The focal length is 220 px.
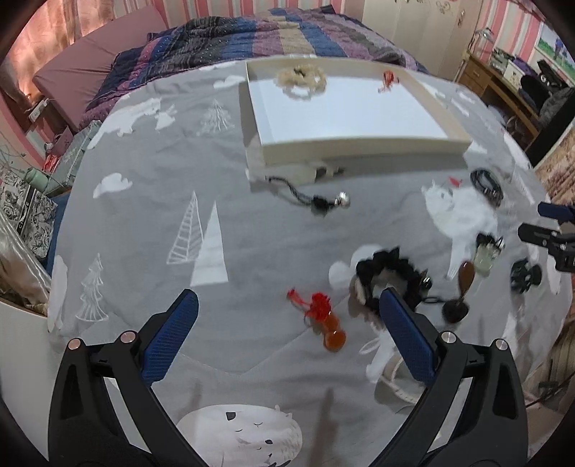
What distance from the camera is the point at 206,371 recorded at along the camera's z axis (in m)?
0.148

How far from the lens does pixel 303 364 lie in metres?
0.154

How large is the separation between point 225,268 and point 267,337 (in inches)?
2.71

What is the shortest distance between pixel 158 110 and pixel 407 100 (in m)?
0.449

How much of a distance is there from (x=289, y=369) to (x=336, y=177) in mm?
192

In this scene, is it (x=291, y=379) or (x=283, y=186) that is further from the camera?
(x=283, y=186)

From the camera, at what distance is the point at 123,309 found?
0.163 metres

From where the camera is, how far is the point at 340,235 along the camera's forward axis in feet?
0.668

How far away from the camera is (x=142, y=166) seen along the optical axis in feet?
0.780

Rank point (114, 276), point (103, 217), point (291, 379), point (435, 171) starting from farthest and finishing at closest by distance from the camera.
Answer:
1. point (435, 171)
2. point (103, 217)
3. point (114, 276)
4. point (291, 379)

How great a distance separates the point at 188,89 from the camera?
31.9 cm

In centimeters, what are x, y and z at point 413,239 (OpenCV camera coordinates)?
(12.9, 1.0, 20.2)

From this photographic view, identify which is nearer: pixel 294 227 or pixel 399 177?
pixel 294 227

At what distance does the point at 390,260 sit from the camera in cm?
17.9

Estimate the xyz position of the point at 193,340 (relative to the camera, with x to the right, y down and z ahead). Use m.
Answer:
(-0.079, 0.094, 0.159)

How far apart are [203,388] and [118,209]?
21.6cm

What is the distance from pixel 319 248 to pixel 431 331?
13.5 centimetres

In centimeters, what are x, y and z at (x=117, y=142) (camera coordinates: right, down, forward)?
(-27.6, -14.1, 26.3)

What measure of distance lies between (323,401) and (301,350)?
0.051 meters

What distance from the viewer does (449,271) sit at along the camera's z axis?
0.617 feet

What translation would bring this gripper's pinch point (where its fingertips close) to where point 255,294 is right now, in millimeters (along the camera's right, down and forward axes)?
(-26, 20, 48)

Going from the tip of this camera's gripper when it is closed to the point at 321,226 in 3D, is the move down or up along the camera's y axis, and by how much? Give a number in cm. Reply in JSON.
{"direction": "up", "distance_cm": 3.7}

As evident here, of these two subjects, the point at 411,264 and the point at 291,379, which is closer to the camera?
the point at 291,379

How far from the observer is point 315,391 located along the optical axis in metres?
0.144

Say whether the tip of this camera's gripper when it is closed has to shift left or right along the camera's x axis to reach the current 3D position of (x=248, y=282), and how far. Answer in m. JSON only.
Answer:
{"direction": "left", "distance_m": 0.033}

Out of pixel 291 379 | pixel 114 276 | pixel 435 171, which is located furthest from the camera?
pixel 435 171

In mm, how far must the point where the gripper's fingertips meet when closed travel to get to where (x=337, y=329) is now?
71
